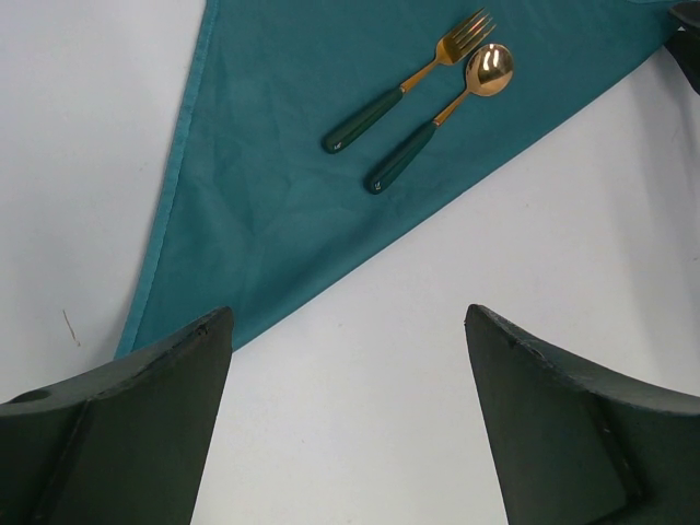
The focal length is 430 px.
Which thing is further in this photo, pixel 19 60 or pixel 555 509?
pixel 19 60

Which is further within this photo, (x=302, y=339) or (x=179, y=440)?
(x=302, y=339)

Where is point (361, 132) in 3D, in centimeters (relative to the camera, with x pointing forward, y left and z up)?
(35.1, -0.6, 10.9)

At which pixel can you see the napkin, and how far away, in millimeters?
(275, 186), 326 millimeters

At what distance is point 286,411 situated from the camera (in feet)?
1.08

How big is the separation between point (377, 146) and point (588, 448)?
1.027ft

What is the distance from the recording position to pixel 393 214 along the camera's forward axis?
14.13 inches

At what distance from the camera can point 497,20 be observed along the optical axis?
39.6cm

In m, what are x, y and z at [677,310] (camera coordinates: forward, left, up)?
(0.475, -0.363, -0.049)

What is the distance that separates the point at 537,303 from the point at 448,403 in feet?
0.43

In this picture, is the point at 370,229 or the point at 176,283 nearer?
the point at 176,283

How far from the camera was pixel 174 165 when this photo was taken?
0.30m

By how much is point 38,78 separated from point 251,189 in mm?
151

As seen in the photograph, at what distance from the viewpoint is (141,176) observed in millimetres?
296

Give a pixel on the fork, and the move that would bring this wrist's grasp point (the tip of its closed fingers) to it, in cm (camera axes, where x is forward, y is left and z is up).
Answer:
(377, 108), offset (20.4, -2.2, 14.8)

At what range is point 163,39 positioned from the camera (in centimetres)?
30.3

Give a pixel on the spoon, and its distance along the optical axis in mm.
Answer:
(438, 119), 374 mm

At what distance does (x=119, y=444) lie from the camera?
0.254 ft

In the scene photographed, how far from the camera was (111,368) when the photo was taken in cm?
9.3

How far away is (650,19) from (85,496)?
616mm
